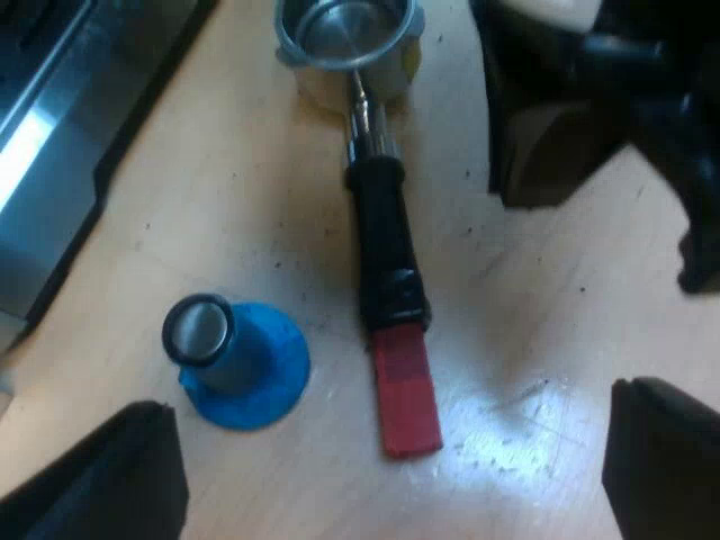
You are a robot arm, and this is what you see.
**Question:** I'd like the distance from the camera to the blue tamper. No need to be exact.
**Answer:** 9 inches

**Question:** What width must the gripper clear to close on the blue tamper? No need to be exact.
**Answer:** 2 inches

